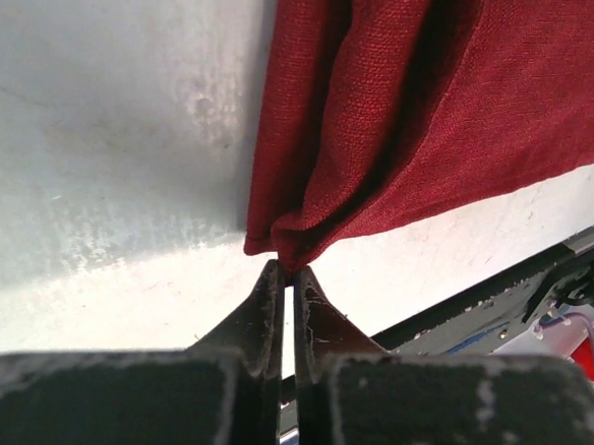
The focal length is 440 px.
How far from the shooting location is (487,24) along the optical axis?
143 millimetres

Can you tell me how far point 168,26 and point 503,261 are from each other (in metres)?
0.290

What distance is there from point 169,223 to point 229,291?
4.6 centimetres

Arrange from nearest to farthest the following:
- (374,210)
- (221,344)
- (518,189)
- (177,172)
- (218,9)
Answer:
(221,344), (218,9), (177,172), (374,210), (518,189)

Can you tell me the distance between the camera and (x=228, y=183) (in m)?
0.135

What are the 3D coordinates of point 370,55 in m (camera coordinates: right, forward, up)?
(0.020, 0.117, 0.045)

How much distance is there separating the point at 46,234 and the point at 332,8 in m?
0.094

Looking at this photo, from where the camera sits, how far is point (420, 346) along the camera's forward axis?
1.067ft

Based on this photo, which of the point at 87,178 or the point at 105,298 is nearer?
the point at 87,178

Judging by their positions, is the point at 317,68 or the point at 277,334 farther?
the point at 317,68

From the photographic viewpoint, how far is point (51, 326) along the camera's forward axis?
0.436 feet

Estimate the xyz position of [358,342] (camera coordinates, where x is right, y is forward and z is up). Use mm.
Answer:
(11, 82, -23)

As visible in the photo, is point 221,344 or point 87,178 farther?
point 87,178

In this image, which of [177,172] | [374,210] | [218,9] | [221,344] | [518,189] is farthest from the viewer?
[518,189]

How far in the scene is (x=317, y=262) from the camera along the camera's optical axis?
189mm

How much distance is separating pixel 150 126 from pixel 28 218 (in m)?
0.038

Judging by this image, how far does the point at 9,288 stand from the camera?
0.384 feet

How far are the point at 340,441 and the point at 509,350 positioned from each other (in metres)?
0.527

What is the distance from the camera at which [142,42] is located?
9.7 centimetres

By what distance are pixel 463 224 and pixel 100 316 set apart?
0.187 metres

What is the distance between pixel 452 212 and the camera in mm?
225

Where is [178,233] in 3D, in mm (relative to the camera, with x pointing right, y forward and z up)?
(-37, 137, -3)

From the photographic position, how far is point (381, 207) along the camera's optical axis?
17.2cm
